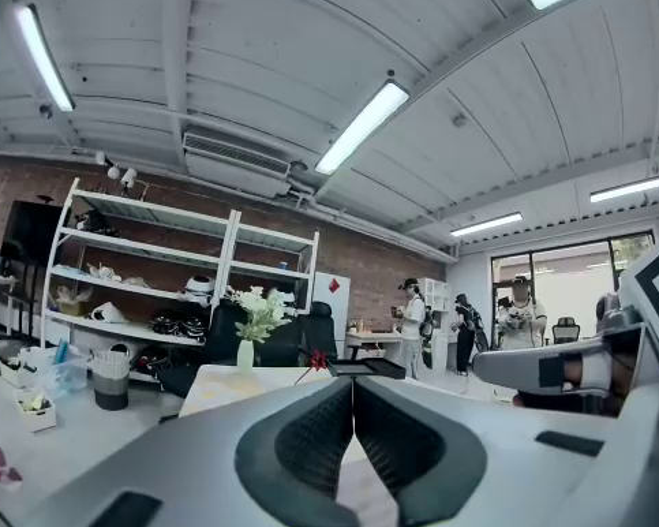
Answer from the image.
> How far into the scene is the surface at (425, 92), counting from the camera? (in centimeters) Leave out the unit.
116.3
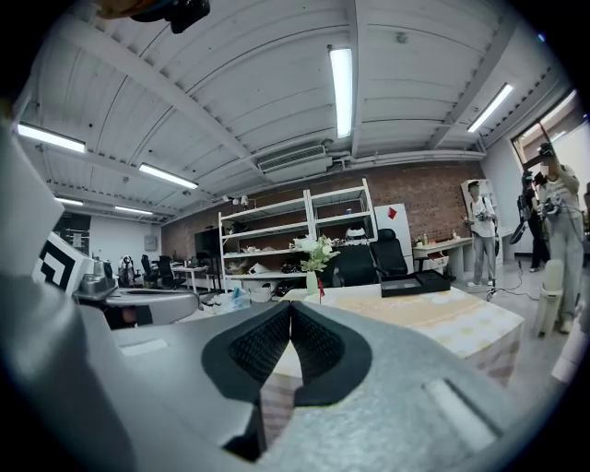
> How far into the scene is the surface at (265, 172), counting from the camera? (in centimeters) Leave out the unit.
259.3
